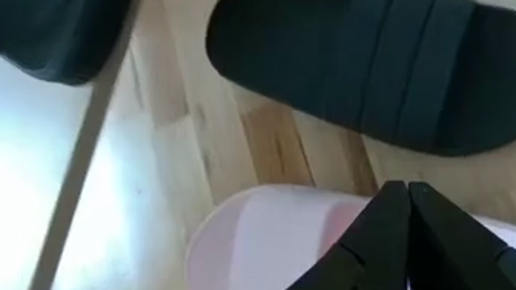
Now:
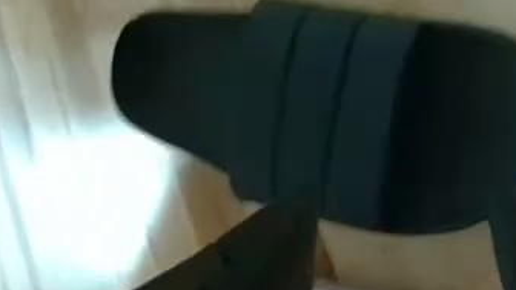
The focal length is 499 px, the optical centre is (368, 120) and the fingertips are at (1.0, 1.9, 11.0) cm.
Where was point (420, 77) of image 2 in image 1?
[473, 38]
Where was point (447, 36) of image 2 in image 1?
[492, 12]
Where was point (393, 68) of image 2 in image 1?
[459, 28]
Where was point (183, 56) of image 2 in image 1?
[274, 18]
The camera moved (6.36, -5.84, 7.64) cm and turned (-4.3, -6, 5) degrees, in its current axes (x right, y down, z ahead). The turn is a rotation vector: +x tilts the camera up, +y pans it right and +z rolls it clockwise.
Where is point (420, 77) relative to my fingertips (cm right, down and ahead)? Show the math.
Same point in image 1: (473, 38)
Lens distortion: small
With the camera's turn undone = (473, 38) rotated by (4.3, 6, -5) degrees = (522, -15)
Shift in x = 522 - 420 = 102 px
Pixels from centre = 522 - 368 = 154 px
Depth = (focal length · move right - pixels from centre · move ahead) / shift = (499 · 6.36 - 154 · 7.64) / 102 = (3173.64 - 1176.56) / 102 = 1997.08 / 102 = 19.6 cm
Right of the camera = (x - centre x) · depth / focal length = (420 - 368) · 19.6 / 499 = 2.0 cm
Down from the camera = (y - centre y) · depth / focal length = (77 - 120) · 19.6 / 499 = -1.7 cm
Offset = (right, down, depth) - fingertips = (2.0, -1.7, 19.6) - (1.0, 1.9, 11.0) = (1.0, -3.6, 8.6) cm
Between the fingers? no
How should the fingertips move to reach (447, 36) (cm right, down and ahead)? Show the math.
Same point in image 1: (492, 12)
Lens distortion: small
With the camera's turn undone = (492, 12) rotated by (4.3, 6, -5) degrees = (540, -45)
Shift in x = 540 - 447 = 93 px
Pixels from centre = 540 - 368 = 172 px
Depth = (focal length · move right - pixels from centre · move ahead) / shift = (499 · 6.36 - 172 · 7.64) / 93 = (3173.64 - 1314.08) / 93 = 1859.56 / 93 = 20.0 cm
Right of the camera = (x - centre x) · depth / focal length = (447 - 368) · 20.0 / 499 = 3.2 cm
Down from the camera = (y - centre y) · depth / focal length = (36 - 120) · 20.0 / 499 = -3.4 cm
Offset = (right, down, depth) - fingertips = (3.2, -3.4, 20.0) - (1.0, 1.9, 11.0) = (2.2, -5.3, 9.0) cm
Between the fingers? no
